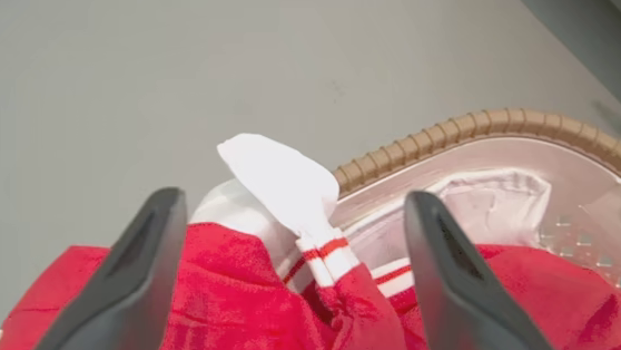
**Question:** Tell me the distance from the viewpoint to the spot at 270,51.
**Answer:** 41.0 cm

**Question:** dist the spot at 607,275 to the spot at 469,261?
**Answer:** 20.4 cm

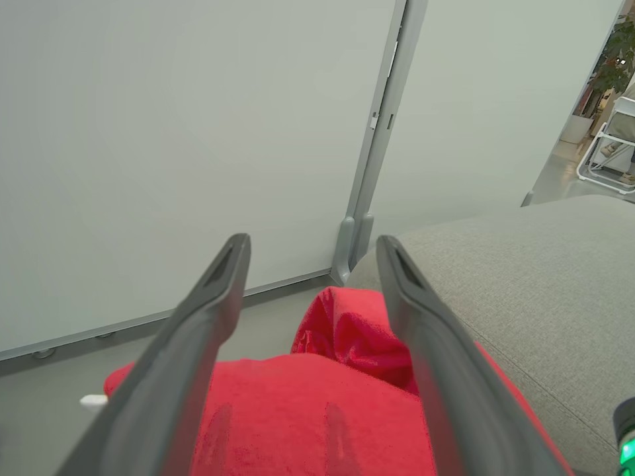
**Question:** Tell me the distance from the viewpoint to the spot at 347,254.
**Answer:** 87.2 cm

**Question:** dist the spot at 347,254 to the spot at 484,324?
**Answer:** 48.0 cm

